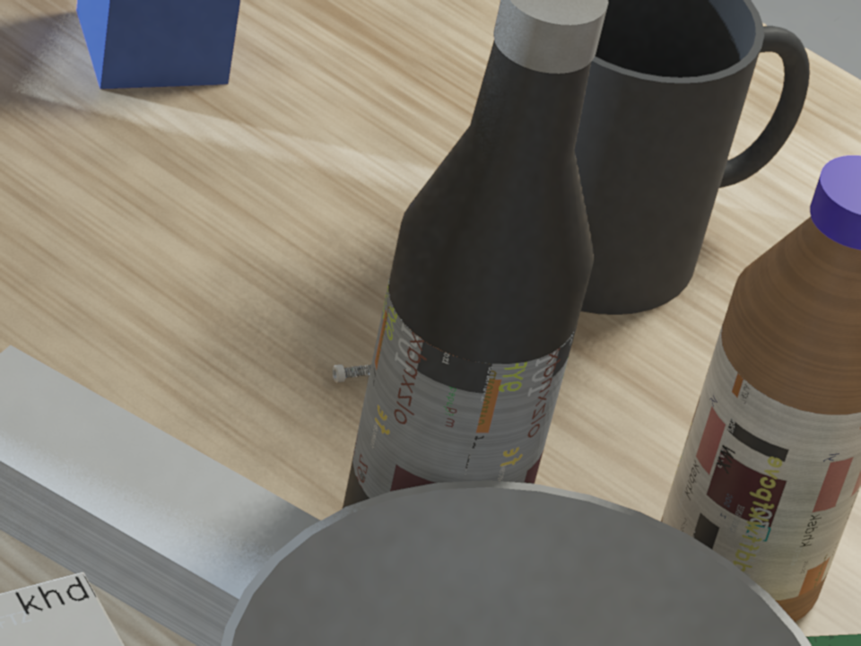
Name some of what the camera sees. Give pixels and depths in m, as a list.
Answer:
- mug [671,137]: 1.001 m

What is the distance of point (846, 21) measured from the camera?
7.868ft

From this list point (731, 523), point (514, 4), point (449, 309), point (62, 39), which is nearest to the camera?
point (514, 4)

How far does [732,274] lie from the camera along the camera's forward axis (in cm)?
108.6

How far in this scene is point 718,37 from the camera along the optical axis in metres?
1.048

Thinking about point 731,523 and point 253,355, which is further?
point 253,355

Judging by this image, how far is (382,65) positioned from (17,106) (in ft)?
0.504

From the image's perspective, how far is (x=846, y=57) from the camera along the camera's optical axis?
2357mm

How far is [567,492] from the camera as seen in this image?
88.7 cm

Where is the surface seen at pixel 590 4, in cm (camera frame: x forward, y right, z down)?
(79.6, 4.5, -9.0)

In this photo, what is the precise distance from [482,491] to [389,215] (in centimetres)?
21.9

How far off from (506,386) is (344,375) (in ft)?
0.497

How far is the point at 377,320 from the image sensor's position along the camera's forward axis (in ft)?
3.385

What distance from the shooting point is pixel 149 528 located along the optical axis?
89.3cm

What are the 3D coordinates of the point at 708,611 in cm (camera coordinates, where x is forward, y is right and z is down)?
(88.1, 8.7, 9.0)

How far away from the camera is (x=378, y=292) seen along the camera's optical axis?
1.043 metres

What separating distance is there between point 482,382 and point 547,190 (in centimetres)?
6.7

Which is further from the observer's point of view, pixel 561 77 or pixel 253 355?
pixel 253 355
